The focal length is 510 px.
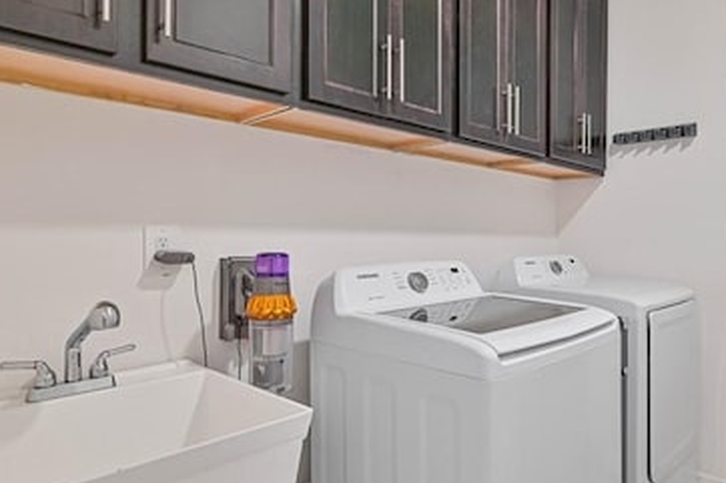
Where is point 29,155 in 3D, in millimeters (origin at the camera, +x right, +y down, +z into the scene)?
(-732, -194, 1311)

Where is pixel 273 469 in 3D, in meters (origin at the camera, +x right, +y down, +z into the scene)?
(-0.16, 0.44, 1.01)

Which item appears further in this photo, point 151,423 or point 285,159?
point 285,159

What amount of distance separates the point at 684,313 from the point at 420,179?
4.19 ft

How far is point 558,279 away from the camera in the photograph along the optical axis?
2.30 meters

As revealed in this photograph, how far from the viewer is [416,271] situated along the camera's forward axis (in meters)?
1.76

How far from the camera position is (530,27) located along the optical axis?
2.01 metres

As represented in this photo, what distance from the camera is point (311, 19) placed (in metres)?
1.34

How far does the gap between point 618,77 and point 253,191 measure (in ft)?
6.51

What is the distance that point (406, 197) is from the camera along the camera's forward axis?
205cm

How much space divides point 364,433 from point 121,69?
1018 millimetres

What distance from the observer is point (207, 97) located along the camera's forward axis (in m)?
1.37

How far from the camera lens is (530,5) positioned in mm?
2010

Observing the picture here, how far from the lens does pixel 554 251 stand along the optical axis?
2762mm

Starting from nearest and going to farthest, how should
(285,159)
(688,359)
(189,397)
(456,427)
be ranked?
(456,427) → (189,397) → (285,159) → (688,359)

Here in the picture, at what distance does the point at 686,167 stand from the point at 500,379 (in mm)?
1813

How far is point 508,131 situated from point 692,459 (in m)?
1.71

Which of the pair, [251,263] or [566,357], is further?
[251,263]

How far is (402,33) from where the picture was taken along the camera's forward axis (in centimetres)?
154

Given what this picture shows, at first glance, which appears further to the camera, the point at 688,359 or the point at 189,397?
the point at 688,359

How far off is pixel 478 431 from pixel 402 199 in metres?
1.12

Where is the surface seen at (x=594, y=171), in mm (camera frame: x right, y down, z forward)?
(1189, -358, 2437)

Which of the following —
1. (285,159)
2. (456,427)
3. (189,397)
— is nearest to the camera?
(456,427)
